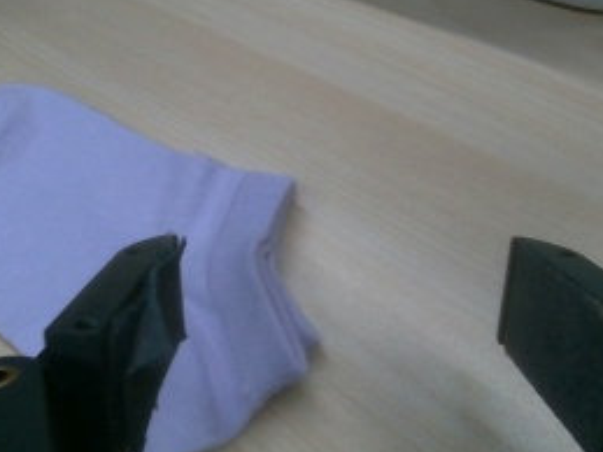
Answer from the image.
- What's the depth of the point at x=445, y=266 in this frame (metres)?
= 0.151
- Which one is more distant from the lens: the point at x=462, y=206 or the point at x=478, y=432?
= point at x=462, y=206
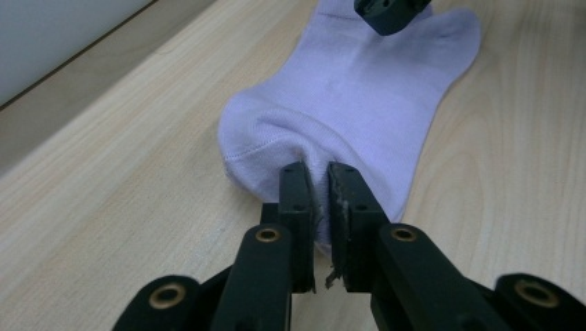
- What's the depth of the point at x=557, y=40 in this frame (metres)?
= 0.201
- Which one is more distant from the lens: the point at x=141, y=203 or the point at x=379, y=316?
= point at x=141, y=203
